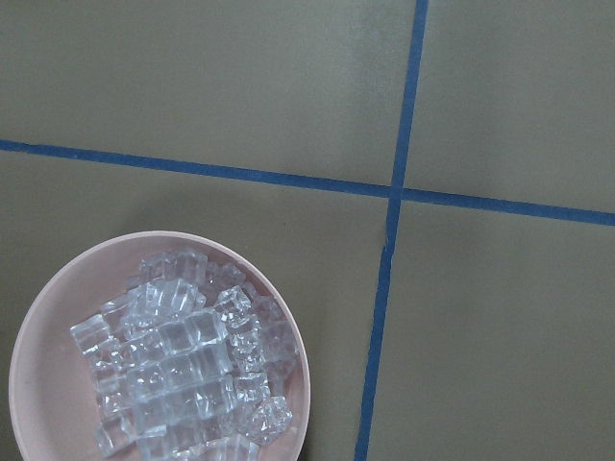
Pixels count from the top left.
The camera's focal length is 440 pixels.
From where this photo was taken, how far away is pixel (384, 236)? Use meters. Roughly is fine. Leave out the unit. 0.37
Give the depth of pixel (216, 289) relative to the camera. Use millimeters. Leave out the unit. 328
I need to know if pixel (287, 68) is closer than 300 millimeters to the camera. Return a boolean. false
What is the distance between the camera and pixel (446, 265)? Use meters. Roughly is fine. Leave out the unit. 0.36
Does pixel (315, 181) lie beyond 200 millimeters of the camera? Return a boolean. true
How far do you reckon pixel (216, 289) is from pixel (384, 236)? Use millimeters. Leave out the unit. 144
